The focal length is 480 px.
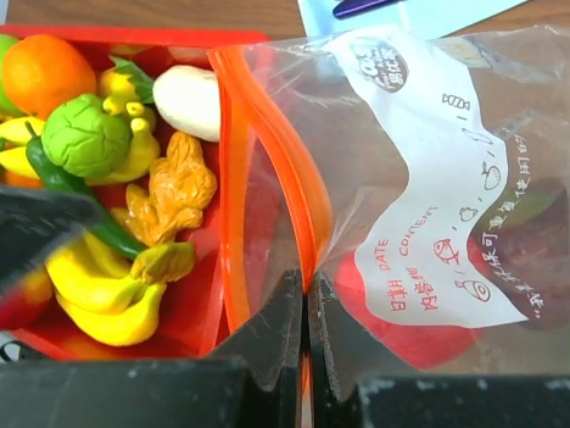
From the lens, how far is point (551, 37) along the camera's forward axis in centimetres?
30.9

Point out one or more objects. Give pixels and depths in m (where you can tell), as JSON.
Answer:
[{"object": "red tray", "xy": [94, 35], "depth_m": 0.421}, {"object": "red apple", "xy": [424, 338]}]

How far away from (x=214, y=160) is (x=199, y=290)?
0.120 m

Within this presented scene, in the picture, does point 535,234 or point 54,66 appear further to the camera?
point 54,66

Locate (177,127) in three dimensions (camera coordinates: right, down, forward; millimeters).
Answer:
(-92, -74, 417)

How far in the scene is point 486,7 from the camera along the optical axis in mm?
329

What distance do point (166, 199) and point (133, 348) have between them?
13.7 centimetres

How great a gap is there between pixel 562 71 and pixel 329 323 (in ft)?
0.959

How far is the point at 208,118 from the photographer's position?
38.7cm

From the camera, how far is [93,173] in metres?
0.421

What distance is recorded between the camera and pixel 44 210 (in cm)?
20.4

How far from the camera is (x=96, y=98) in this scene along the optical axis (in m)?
0.417

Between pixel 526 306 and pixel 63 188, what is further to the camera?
pixel 63 188

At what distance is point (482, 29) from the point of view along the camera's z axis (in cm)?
33.0

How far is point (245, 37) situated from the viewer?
34.3 centimetres

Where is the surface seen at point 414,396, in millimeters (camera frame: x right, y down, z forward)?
(9, 12, 31)

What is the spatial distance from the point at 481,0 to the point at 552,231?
16.8 centimetres

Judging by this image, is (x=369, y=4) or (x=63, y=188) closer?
(x=369, y=4)
